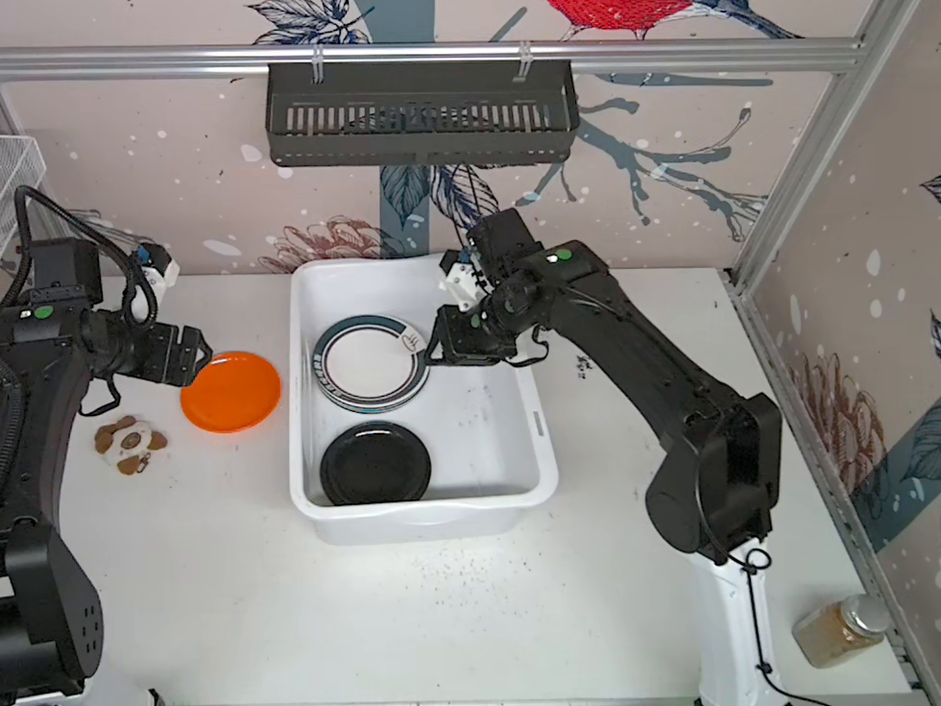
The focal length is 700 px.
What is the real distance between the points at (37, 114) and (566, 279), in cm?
82.1
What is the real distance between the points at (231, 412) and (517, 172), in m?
0.587
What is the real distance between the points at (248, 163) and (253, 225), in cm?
12.4
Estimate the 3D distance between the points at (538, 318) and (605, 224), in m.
0.593
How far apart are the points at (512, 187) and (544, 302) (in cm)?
52.3
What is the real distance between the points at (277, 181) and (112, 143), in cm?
25.6
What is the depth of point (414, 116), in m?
1.059
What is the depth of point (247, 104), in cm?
102.0
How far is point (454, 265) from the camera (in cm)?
86.1
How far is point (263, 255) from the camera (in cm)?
124.7
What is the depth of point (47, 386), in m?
0.541
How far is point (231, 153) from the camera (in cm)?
109.2
